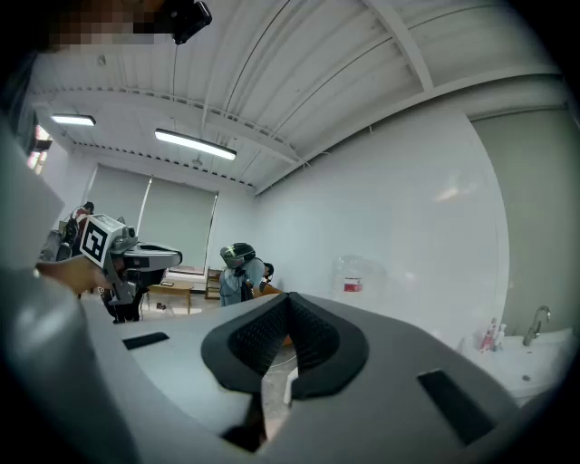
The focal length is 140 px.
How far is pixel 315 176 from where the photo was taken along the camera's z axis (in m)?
1.924

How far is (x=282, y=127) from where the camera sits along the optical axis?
1.590 m

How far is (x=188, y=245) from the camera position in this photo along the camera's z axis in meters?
2.889

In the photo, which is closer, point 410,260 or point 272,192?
point 410,260

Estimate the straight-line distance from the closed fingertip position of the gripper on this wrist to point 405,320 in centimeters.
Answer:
123.5

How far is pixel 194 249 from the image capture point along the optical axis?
2.954 metres

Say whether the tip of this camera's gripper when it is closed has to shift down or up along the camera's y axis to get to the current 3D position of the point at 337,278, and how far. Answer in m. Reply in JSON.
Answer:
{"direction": "down", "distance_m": 0.312}

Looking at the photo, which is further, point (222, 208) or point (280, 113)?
point (222, 208)

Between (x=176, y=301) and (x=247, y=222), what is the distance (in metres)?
2.458

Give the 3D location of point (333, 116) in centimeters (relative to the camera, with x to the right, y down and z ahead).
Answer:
(49.2, -134.1, 131.3)

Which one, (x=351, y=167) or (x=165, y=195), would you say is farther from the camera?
(x=165, y=195)

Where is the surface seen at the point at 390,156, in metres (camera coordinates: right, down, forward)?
(0.939, -0.700, 1.047)

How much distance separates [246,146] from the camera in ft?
6.651

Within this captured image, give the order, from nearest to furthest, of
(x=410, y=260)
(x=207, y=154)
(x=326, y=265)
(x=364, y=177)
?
(x=410, y=260) → (x=364, y=177) → (x=326, y=265) → (x=207, y=154)

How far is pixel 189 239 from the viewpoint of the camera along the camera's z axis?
114.35 inches

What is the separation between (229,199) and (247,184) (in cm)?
65.4

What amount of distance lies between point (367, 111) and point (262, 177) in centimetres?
251.6

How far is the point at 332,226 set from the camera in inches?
60.33

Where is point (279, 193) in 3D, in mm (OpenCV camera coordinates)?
(-244, -747, 2758)

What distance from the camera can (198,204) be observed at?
3.025 metres

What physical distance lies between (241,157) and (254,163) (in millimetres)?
290

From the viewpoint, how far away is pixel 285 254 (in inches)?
86.70

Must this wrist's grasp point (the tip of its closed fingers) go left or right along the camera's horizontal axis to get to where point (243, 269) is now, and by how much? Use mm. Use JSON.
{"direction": "left", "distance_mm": 576}

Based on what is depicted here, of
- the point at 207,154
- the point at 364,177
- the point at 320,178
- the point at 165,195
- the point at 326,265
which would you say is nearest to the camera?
the point at 364,177

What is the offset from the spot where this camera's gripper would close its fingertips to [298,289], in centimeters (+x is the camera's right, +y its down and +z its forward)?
(10.6, 77.5, 169.8)

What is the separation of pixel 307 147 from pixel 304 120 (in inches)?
17.54

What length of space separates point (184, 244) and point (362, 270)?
3.659 m
